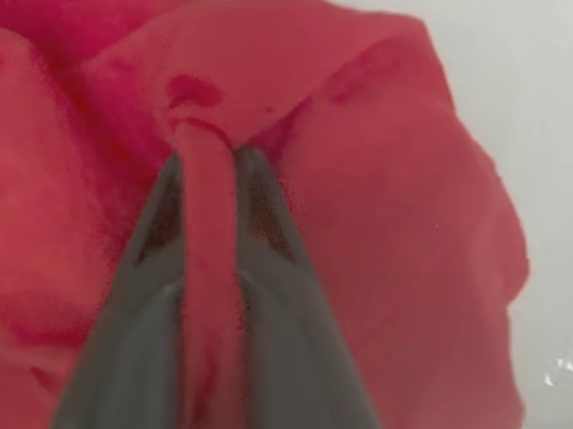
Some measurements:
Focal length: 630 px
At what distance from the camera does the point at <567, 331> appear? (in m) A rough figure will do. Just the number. 0.23
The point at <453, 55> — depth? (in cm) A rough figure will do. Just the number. 21
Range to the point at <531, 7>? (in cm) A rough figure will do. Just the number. 21
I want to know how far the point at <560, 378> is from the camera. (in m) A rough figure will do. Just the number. 0.24
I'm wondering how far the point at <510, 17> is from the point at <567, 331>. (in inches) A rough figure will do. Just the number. 4
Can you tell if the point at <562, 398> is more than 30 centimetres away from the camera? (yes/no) No
